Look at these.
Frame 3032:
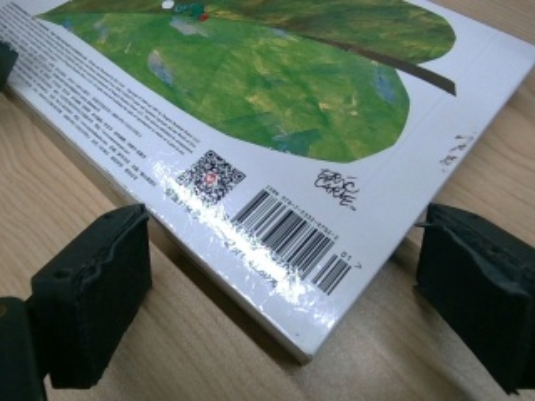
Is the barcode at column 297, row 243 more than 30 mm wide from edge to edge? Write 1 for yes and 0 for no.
0
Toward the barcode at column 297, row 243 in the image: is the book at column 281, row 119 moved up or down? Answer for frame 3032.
Down
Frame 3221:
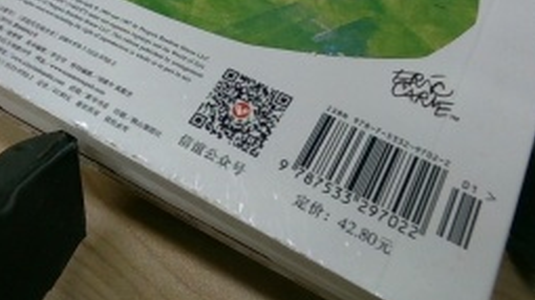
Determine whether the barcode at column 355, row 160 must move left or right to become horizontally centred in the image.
Left
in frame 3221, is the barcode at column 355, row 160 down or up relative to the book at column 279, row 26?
Down
